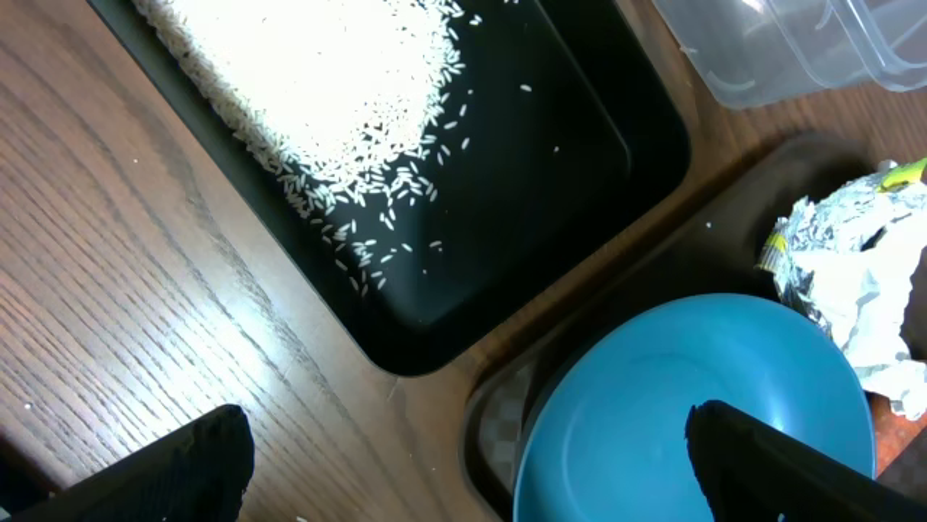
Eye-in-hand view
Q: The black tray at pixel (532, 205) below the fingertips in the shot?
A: No.
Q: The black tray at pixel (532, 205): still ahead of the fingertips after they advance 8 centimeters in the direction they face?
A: Yes.
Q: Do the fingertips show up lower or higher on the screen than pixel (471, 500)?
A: Higher.
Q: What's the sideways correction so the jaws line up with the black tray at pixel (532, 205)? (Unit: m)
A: 0.035 meters to the right.
